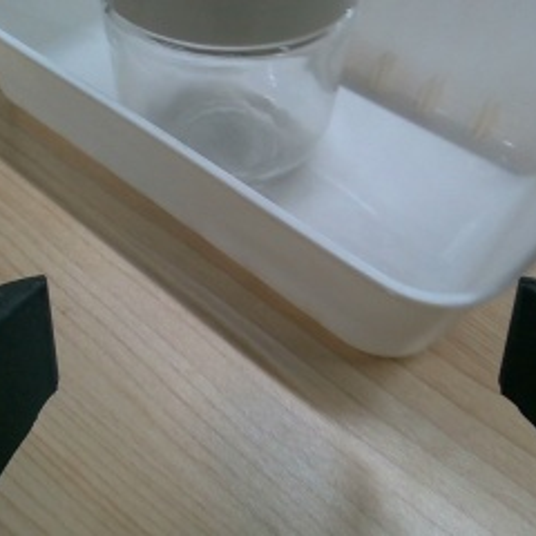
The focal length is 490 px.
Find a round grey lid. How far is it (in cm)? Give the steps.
Pixel: (208, 23)
Edges: (132, 24), (331, 24)
Span in the image = 331 - 132 = 199 px
Real span ~ 5.5 cm
Depth = focal length * real span / span in the image = 490 * 5.5 / 199 = 13.5 cm
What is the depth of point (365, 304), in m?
0.125
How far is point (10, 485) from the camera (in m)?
0.133
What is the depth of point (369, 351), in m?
0.149
